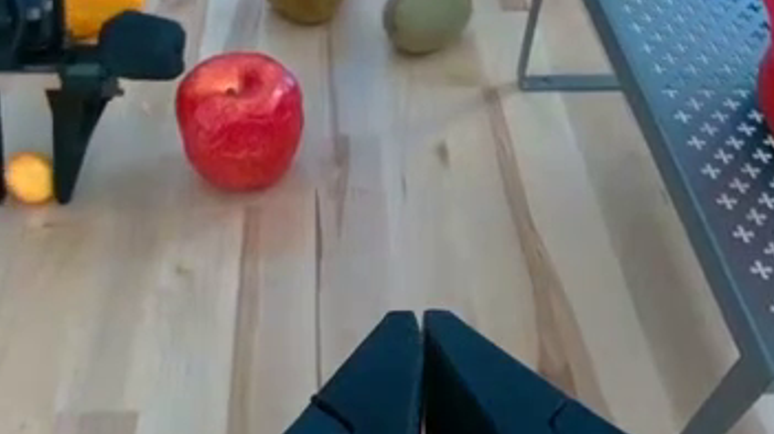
Query: Tell me how wide the red apple is.
Result: 0.070 m
Query: What depth would a depth sensor at the camera report for the red apple?
Result: 0.407 m
